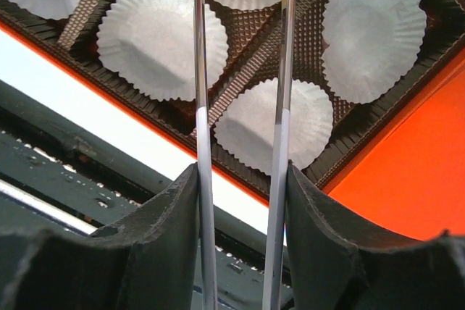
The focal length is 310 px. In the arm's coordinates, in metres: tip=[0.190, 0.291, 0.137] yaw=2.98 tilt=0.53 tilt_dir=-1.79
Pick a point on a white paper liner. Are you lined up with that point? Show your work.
White paper liner: at (375, 16)
Spot straight below the gripper: (239, 108)
Gap right in the picture ≈ 0.106 m
Gap up in the picture ≈ 0.071 m
Picture right, in the arm's axes = (cos(yaw), sin(yaw)) = (cos(2.98), sin(2.98)) = (-0.987, 0.161)
Picture up, in the arm's axes = (-sin(yaw), cos(yaw)) = (-0.161, -0.987)
Move = gap right × picture right + gap up × picture up = 0.106 × (-0.987, 0.161) + 0.071 × (-0.161, -0.987) = (-0.116, -0.053) m
Target = tip + move = (0.190, 0.291) + (-0.116, -0.053) = (0.074, 0.238) m
Length of the move = √((-0.116)² + (-0.053)²) = 0.128 m
Lined up (within 0.02 m)? 0.128 ≥ 0.02, so no
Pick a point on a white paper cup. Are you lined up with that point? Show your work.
White paper cup: at (145, 43)
Spot straight below the gripper: (239, 108)
Gap right in the picture ≈ -0.070 m
Gap up in the picture ≈ 0.050 m
Picture right, in the arm's axes = (cos(yaw), sin(yaw)) = (cos(2.98), sin(2.98)) = (-0.987, 0.161)
Picture up, in the arm's axes = (-sin(yaw), cos(yaw)) = (-0.161, -0.987)
Move = gap right × picture right + gap up × picture up = -0.070 × (-0.987, 0.161) + 0.050 × (-0.161, -0.987) = (0.061, -0.061) m
Target = tip + move = (0.190, 0.291) + (0.061, -0.061) = (0.251, 0.230) m
Length of the move = √(0.061² + (-0.061)²) = 0.086 m
Lined up (within 0.02 m)? 0.086 ≥ 0.02, so no
